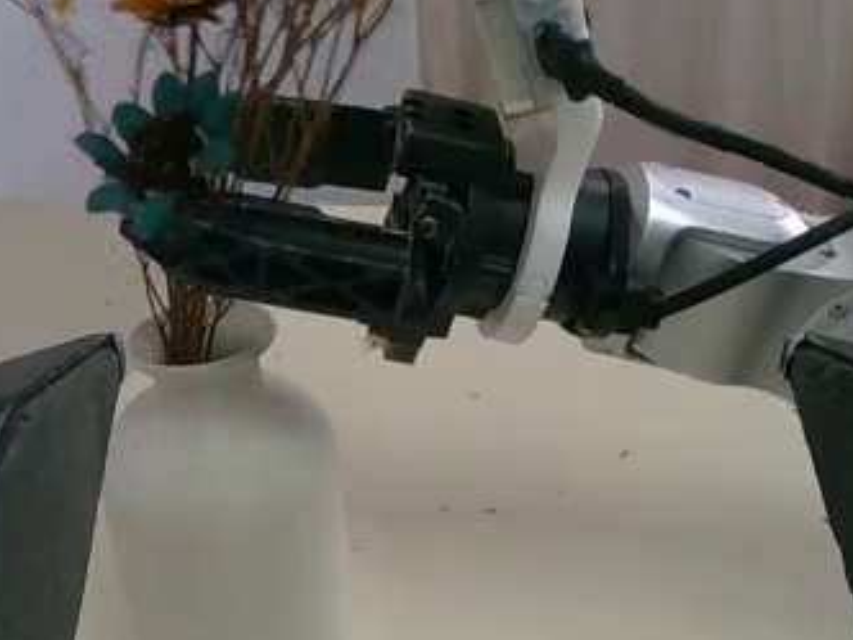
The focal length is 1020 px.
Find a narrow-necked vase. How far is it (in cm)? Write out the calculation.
Location: (232, 543)
Endpoints: (111, 552), (345, 517)
Apparent span = √((345 − 111)² + (552 − 517)²) = 237 px
True span ≈ 7.2 cm
Depth = focal length × true span ÷ apparent span = 1020 × 7.2 ÷ 237 = 31.0 cm
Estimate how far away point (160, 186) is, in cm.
26.3
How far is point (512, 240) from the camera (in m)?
0.285
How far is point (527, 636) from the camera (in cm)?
36.7
